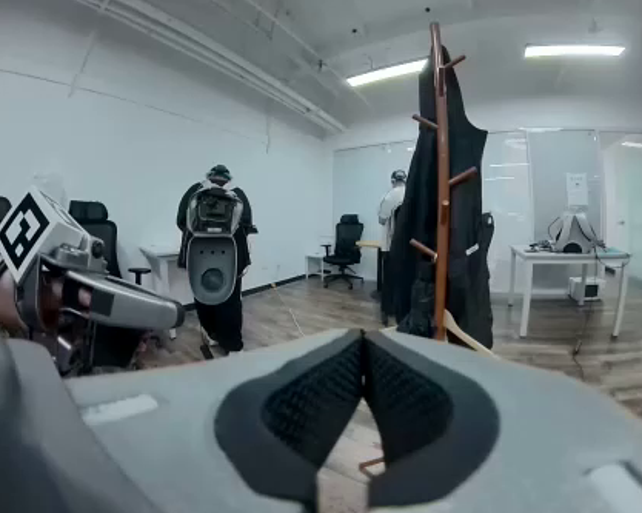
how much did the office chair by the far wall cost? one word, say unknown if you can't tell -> Unknown
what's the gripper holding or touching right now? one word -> Nothing
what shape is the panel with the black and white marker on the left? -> It's a square, tilted so it looks like a diamond.
Please report how much more distance separates the camera from the point at (438,5) than from the coat near (462,221). -> Roughly 1.11 m farther from the camera.
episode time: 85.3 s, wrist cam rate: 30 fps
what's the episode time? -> The episode time is 85.3 s.
Depth to the stand near (442,190), please. -> Around 0.60 m.
Give me the depth of the standing person near (217,258). -> 1.70 m.
